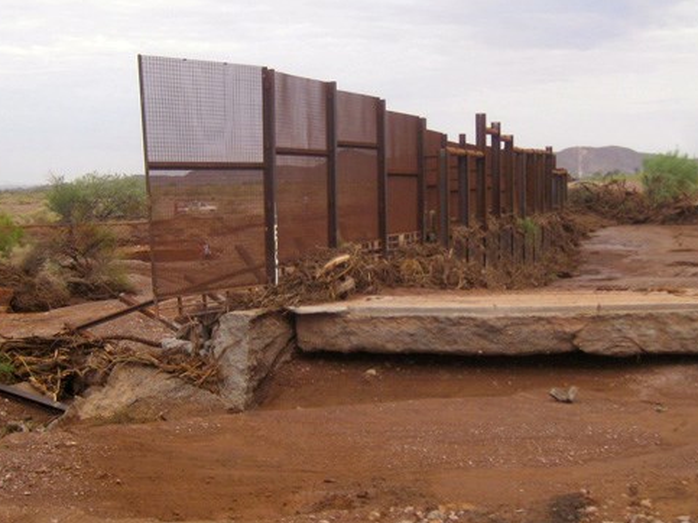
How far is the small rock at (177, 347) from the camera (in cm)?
811.7
